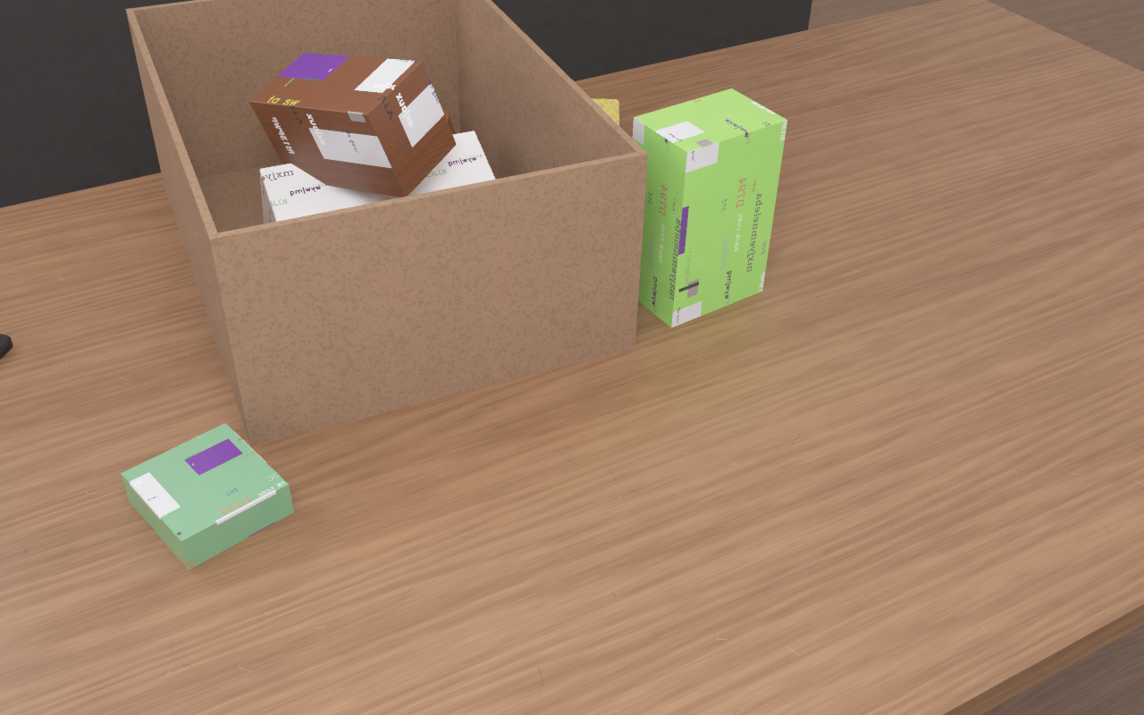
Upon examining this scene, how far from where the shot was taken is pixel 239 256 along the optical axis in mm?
731

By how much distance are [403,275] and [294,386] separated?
0.109m

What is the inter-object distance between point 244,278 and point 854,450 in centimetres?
43.3

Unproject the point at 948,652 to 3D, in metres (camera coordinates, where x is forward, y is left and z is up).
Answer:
(0.690, -0.222, -0.174)

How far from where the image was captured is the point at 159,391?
0.865m

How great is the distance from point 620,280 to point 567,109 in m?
0.149

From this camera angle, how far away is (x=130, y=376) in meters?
0.878

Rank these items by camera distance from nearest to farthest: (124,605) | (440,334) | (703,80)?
(124,605)
(440,334)
(703,80)

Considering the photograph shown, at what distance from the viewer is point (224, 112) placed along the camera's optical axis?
1.086 metres

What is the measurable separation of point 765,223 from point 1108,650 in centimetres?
96.5

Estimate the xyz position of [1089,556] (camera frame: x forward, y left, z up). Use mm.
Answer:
(754, -334, -128)

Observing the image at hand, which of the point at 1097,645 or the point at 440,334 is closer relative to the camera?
the point at 1097,645

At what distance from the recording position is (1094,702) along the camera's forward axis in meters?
1.486

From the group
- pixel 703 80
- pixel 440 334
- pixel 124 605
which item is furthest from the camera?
pixel 703 80

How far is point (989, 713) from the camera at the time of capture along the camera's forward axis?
147.0 cm

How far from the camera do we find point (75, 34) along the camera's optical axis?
1326 millimetres

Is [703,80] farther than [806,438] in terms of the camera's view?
Yes

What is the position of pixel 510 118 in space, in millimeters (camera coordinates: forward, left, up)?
(1045, 55, 213)

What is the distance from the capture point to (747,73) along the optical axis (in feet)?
4.375

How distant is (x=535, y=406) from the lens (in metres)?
0.861

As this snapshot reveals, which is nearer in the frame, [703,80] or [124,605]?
[124,605]

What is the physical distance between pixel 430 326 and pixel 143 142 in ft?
2.565

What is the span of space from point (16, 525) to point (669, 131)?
524mm
